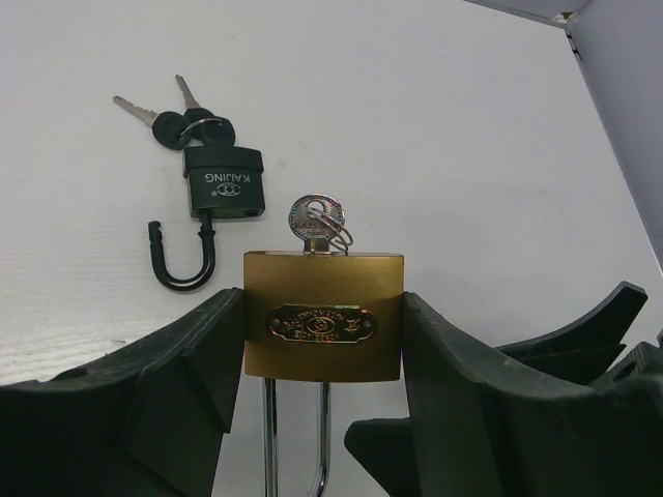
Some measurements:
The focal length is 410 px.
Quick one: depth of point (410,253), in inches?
14.2 inches

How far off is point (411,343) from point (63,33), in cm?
35.1 centimeters

